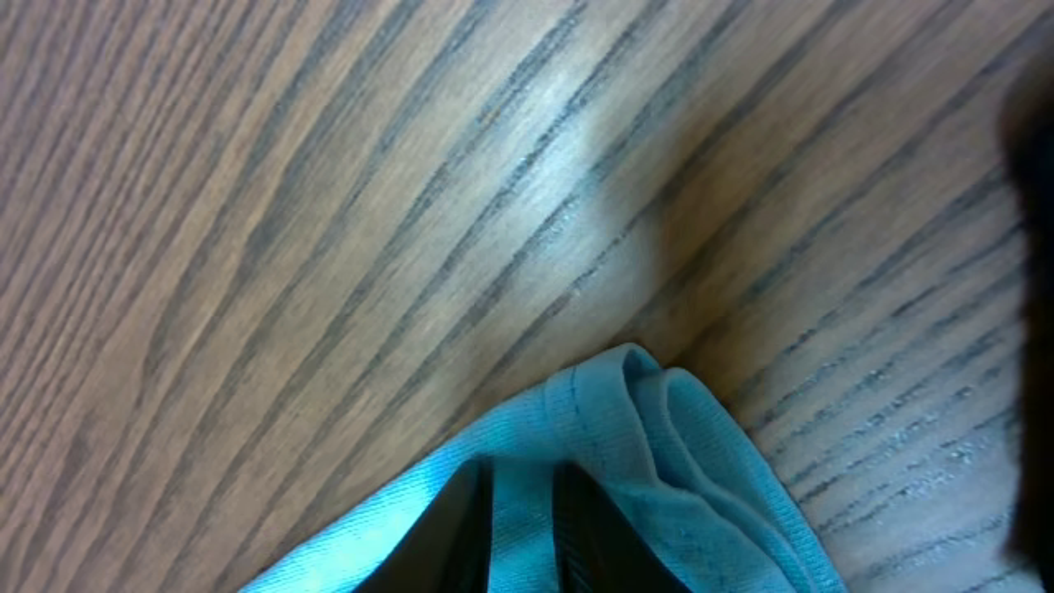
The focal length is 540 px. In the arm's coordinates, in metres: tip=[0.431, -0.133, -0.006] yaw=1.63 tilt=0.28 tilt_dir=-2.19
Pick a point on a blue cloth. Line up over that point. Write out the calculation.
Blue cloth: pixel (628, 417)
Where the gripper would land: (521, 488)
Error right in the image ~ 0.018 m
Error up in the image ~ 0.016 m
Image right, in the arm's axes = (cos(yaw), sin(yaw)) = (cos(1.63), sin(1.63)) = (-0.059, 0.998)
Image up, in the arm's axes = (-sin(yaw), cos(yaw)) = (-0.998, -0.059)
Move = error right * image right + error up * image up = 0.018 * (-0.059, 0.998) + 0.016 * (-0.998, -0.059) = (-0.017, 0.017) m
New position = tip + move = (0.431, -0.133) + (-0.017, 0.017) = (0.414, -0.116) m
Length of the move = sqrt((-0.017)**2 + 0.017**2) = 0.024 m
Lined up before moving (within 0.02 m)? 0.024 >= 0.02, so no
